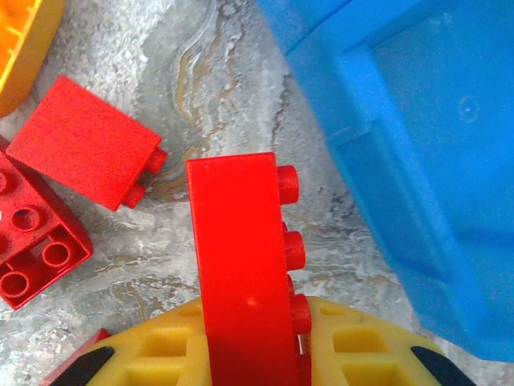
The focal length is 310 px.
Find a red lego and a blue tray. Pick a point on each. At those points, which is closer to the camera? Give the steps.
Red lego: at (79, 141), depth ≈ 10.5 cm
Blue tray: at (405, 80), depth ≈ 18.4 cm
Comparison: 10.5 < 18.4
Answer: red lego
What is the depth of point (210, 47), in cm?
15.0
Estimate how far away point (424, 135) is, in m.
0.190
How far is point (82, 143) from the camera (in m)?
0.105
